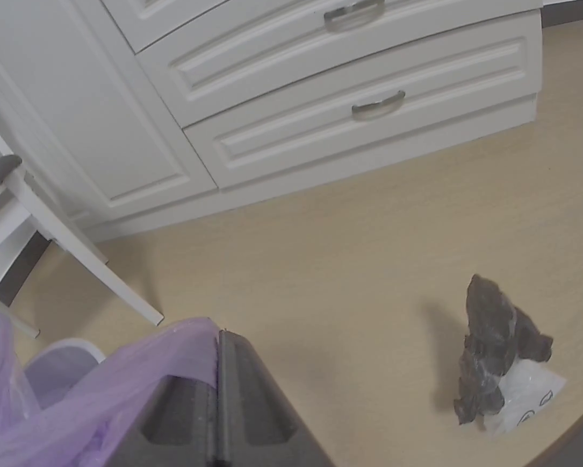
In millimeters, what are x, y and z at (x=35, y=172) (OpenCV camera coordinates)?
(-752, -164, 586)

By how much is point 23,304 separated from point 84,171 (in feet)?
2.134

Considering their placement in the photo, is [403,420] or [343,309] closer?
[403,420]

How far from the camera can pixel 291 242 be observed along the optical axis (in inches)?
23.35

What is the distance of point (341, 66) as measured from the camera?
45.9cm

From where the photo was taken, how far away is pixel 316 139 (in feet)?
1.883

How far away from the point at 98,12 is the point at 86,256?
0.459 metres

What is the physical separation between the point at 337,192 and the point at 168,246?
462mm

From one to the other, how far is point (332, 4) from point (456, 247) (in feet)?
1.465

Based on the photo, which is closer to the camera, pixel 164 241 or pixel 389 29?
pixel 389 29

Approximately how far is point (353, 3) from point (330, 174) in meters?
0.361

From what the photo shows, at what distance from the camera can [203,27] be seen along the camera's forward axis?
1.258 ft

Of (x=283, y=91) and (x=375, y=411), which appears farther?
(x=283, y=91)

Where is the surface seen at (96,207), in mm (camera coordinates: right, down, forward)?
(-580, -64, 702)

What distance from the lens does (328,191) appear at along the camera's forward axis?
65.5 cm

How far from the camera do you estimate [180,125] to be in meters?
0.526

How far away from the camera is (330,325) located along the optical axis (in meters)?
0.453

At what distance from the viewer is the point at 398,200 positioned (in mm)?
572

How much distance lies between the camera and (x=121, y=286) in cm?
45.3

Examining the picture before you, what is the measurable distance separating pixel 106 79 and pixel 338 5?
472 millimetres

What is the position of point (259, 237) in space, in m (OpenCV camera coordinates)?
(-0.071, 0.010, 0.633)
